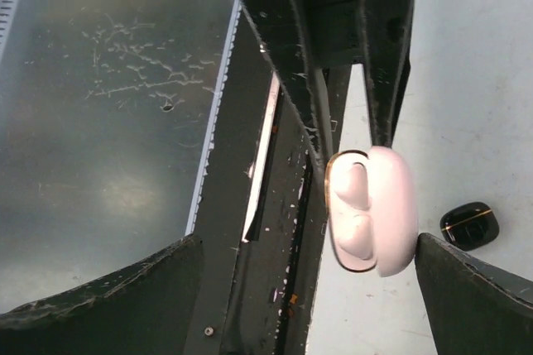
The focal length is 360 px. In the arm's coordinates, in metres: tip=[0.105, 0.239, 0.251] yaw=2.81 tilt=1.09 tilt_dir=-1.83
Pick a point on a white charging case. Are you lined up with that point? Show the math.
White charging case: pixel (371, 198)
Spot straight below the gripper: (343, 259)
Offset right in the image ≈ 0.027 m
Offset up in the image ≈ 0.017 m
Image right, in the arm's axes = (cos(yaw), sin(yaw)) = (cos(2.81), sin(2.81)) = (-0.946, 0.326)
Image up, in the arm's axes = (-sin(yaw), cos(yaw)) = (-0.326, -0.946)
Move = offset right · image right + offset up · image up = 0.027 · (-0.946, 0.326) + 0.017 · (-0.326, -0.946) = (-0.031, -0.007) m
Goal = tip + move = (0.105, 0.239) + (-0.031, -0.007) = (0.074, 0.232) m
Distance to move = √((-0.031)² + (-0.007)²) = 0.032 m
Lined up (within 0.02 m)? 0.032 ≥ 0.02, so no
